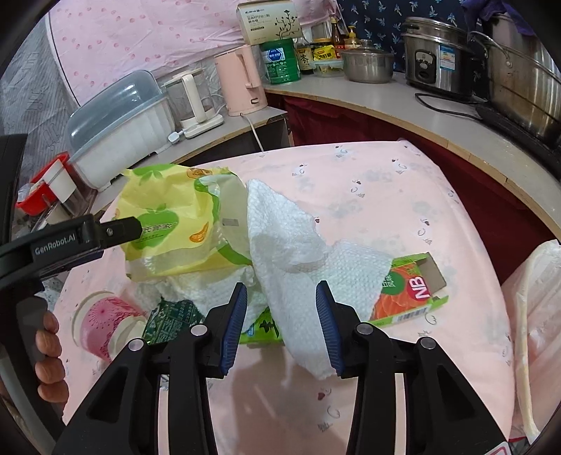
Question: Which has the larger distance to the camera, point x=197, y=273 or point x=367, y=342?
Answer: Of point x=197, y=273 and point x=367, y=342, the camera is farther from point x=197, y=273.

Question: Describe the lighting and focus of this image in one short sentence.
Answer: The scene is evenly lit and mostly in clear focus.

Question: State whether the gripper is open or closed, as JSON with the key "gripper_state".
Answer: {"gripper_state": "open"}

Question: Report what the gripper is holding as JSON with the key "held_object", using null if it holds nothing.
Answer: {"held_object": null}

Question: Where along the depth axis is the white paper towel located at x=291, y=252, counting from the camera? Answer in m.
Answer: From where the picture was taken, the white paper towel located at x=291, y=252 is about 0.157 m away.

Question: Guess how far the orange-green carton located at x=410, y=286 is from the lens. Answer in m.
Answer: The orange-green carton located at x=410, y=286 has a depth from the camera of 0.139 m.

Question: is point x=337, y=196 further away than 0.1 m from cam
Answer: Yep

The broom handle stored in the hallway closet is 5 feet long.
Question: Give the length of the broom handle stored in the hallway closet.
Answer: 5 feet

